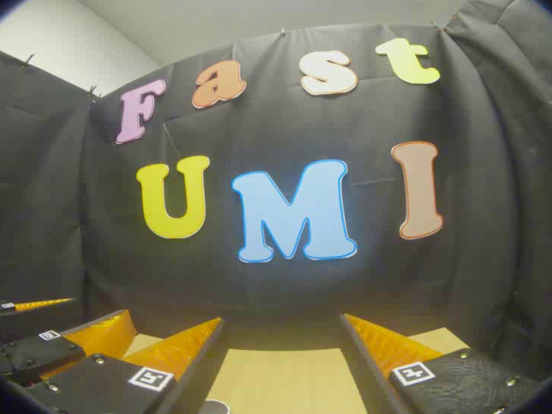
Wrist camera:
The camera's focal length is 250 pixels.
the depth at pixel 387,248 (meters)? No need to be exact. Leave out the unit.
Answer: 0.65
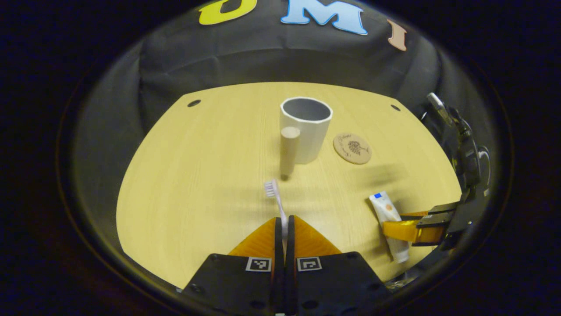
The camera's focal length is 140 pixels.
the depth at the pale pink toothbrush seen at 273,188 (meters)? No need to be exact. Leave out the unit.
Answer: 0.16
